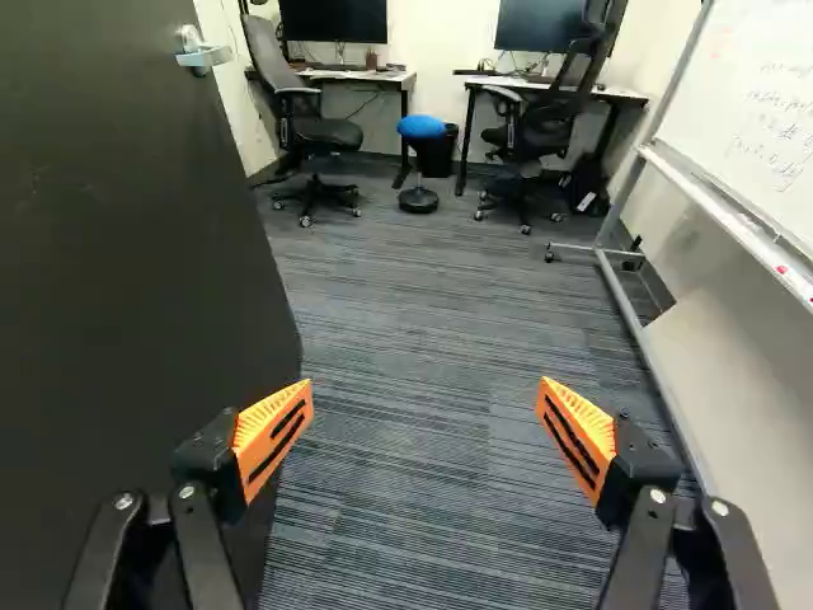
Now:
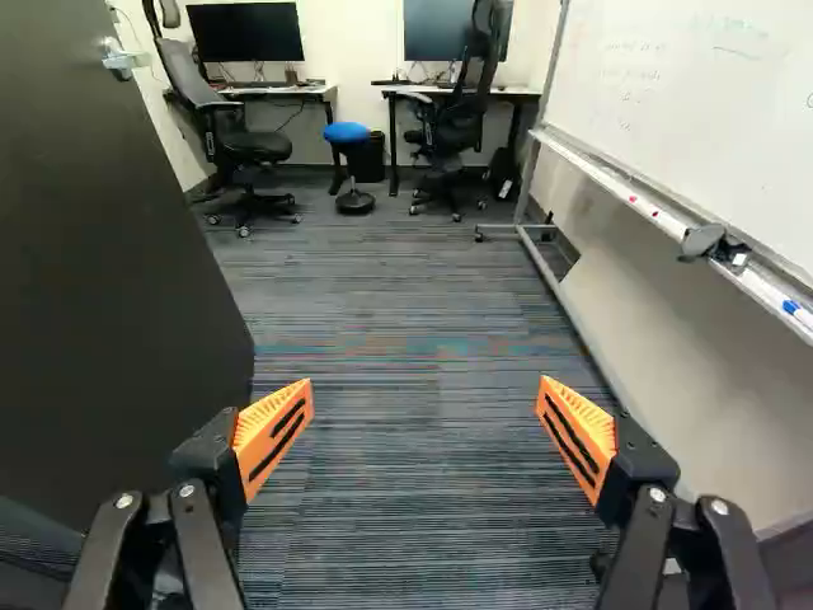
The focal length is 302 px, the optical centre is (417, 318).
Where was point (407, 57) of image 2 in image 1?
[496, 45]
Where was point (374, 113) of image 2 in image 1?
[452, 106]
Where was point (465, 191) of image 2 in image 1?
[539, 199]
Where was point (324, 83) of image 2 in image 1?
[404, 69]
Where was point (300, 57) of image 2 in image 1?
[383, 39]
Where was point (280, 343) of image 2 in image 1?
[327, 353]
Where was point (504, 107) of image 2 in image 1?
[600, 108]
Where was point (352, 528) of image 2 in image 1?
[378, 589]
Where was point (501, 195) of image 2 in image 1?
[579, 207]
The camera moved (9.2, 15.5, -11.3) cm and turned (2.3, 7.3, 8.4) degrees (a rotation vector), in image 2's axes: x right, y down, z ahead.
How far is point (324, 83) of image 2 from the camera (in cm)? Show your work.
Match in image 1: (404, 69)
Lens distortion: small
Without the rotation = (404, 69) rotated by (-2.3, -7.3, -8.4) degrees = (331, 91)
Disparity in y = 91 − 83 = 8 px, too small to triangulate
Depth by eye ≈ 259.3 cm
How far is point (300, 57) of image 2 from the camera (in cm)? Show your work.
Match in image 1: (383, 39)
Lens distortion: small
Without the rotation = (383, 39) rotated by (-2.3, -7.3, -8.4) degrees = (305, 63)
Disparity in y = 63 − 57 = 6 px, too small to triangulate
Depth by eye ≈ 235.4 cm
